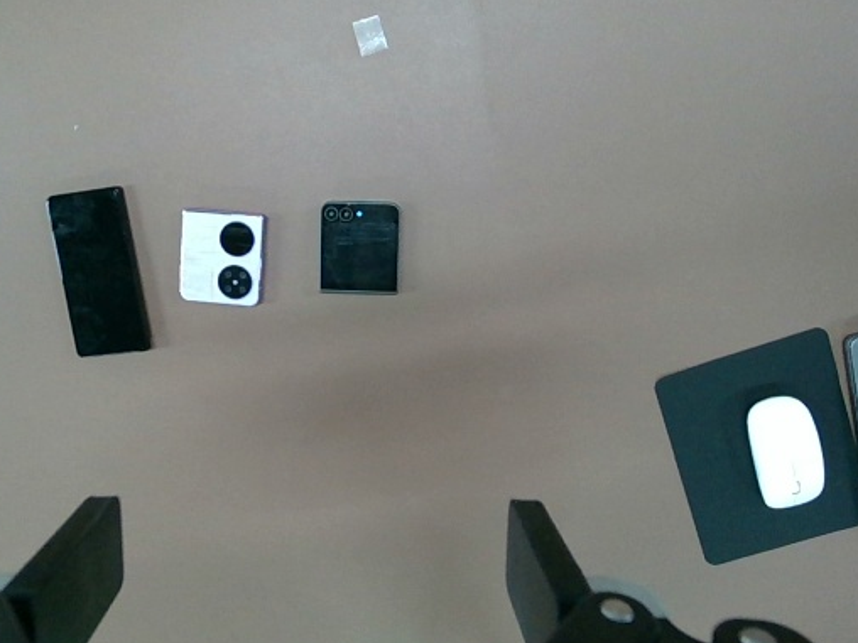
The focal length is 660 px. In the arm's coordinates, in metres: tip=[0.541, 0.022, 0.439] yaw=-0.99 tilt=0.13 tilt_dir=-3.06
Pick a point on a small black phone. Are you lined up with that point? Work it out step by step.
Small black phone: at (358, 247)
Spot straight below the gripper: (377, 237)
Error right in the image ≈ -0.017 m
Error up in the image ≈ -0.009 m
Image right, in the arm's axes = (cos(yaw), sin(yaw)) = (cos(-0.99), sin(-0.99)) = (0.549, -0.836)
Image up, in the arm's axes = (-sin(yaw), cos(yaw)) = (0.836, 0.549)
Move = error right × image right + error up × image up = -0.017 × (0.549, -0.836) + (-0.009) × (0.836, 0.549) = (-0.017, 0.009) m
Goal = tip + move = (0.541, 0.022) + (-0.017, 0.009) = (0.524, 0.031) m
Distance to move = √((-0.017)² + 0.009²) = 0.019 m
Lined up (within 0.02 m)? 0.019 < 0.02, so yes
